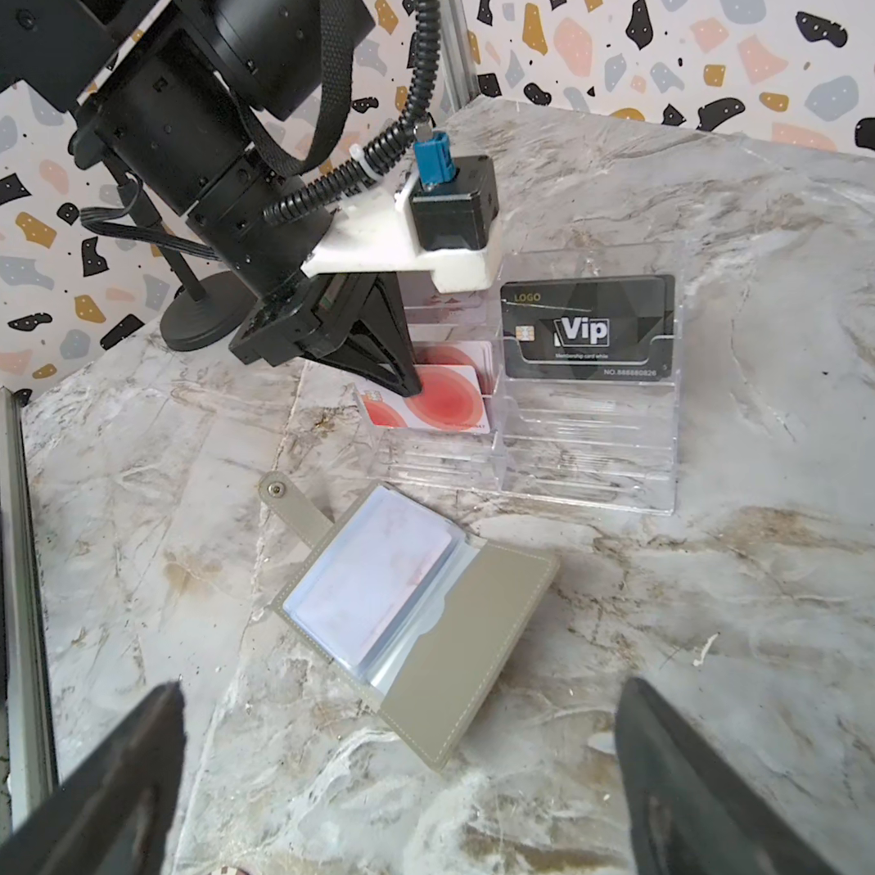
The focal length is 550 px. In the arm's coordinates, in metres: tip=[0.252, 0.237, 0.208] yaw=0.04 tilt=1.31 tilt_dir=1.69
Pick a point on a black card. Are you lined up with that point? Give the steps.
Black card: pixel (588, 327)
Spot straight below the gripper: below the picture
Gap right in the picture ≈ 0.077 m
Gap up in the picture ≈ 0.222 m
Picture right, in the arm's axes = (cos(yaw), sin(yaw)) = (cos(0.04), sin(0.04)) = (0.999, 0.040)
Picture up, in the arm's axes = (-sin(yaw), cos(yaw)) = (-0.040, 0.999)
Move = gap right × picture right + gap up × picture up = 0.077 × (0.999, 0.040) + 0.222 × (-0.040, 0.999) = (0.068, 0.225) m
Target = tip + move = (0.252, 0.237) + (0.068, 0.225) = (0.320, 0.462) m
Distance to move = √(0.068² + 0.225²) = 0.235 m
Lined up (within 0.02 m)? 0.235 ≥ 0.02, so no
